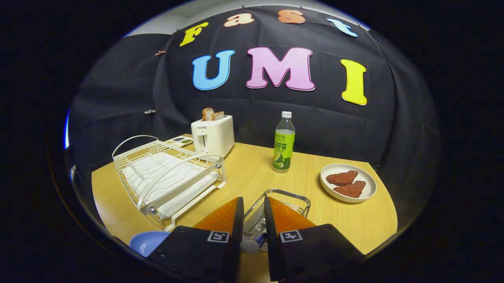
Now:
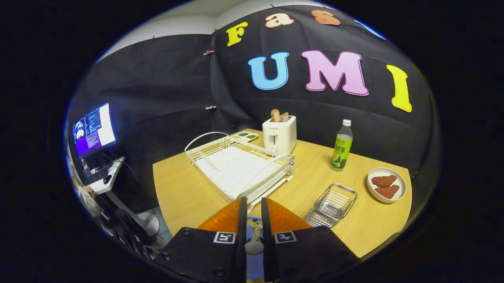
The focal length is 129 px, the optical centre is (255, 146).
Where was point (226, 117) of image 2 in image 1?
[165, 122]
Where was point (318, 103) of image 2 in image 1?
[259, 102]
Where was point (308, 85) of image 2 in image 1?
[248, 83]
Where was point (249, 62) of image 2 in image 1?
[194, 61]
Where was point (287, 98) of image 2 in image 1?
[226, 98]
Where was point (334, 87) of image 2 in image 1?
[276, 83]
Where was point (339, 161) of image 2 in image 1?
[281, 161]
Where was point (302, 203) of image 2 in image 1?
hidden
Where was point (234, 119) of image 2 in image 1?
[172, 124]
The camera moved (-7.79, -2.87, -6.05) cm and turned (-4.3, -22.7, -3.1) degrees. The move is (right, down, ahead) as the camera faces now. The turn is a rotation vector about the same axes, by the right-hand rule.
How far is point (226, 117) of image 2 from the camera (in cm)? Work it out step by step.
Match in image 1: (165, 122)
Lens distortion: too large to triangulate
Estimated depth ≈ 113.8 cm
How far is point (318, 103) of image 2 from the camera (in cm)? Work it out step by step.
Match in image 1: (259, 102)
Lens distortion: too large to triangulate
Estimated depth ≈ 59.3 cm
